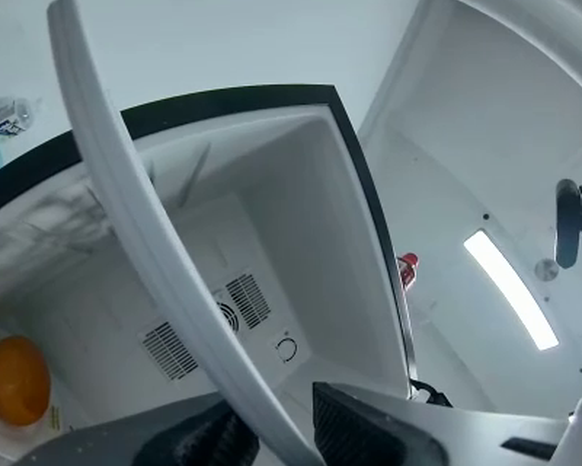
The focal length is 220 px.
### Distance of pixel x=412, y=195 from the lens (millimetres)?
approximately 2185mm

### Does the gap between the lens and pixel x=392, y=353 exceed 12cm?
yes

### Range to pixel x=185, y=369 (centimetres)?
approximately 26cm

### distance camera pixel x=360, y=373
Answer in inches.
approximately 12in

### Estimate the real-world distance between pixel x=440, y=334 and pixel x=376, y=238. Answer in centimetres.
approximately 317cm

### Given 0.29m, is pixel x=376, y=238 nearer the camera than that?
yes

